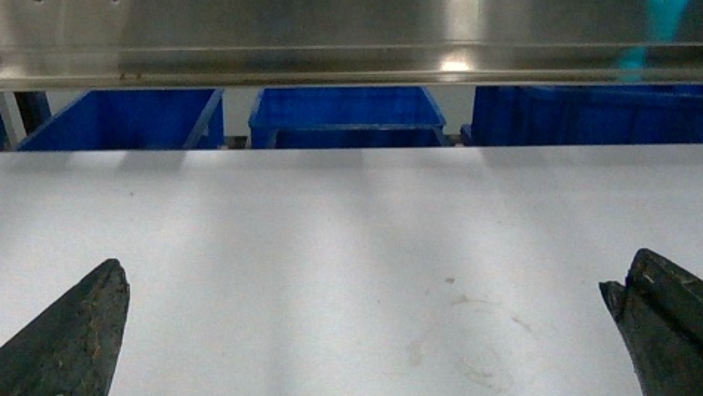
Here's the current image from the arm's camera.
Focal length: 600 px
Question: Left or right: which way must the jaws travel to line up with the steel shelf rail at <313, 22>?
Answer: For the steel shelf rail at <313, 22>, it's left.

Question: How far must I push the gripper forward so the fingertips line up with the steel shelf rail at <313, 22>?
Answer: Roughly 0.367 m.

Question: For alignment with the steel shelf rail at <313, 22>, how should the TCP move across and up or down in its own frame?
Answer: Go 0.017 m left and 0.081 m down.

